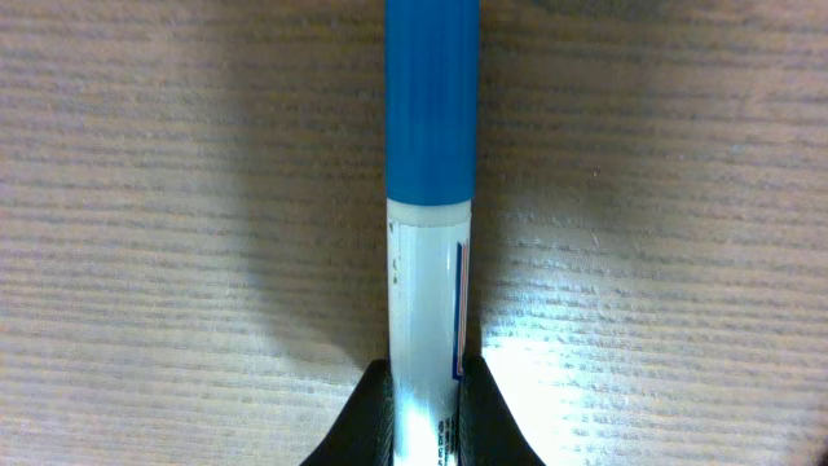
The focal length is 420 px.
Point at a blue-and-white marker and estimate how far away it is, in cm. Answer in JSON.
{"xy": [432, 26], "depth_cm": 6.0}
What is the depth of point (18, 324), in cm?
10.0
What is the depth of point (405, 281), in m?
0.07
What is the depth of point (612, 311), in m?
0.09
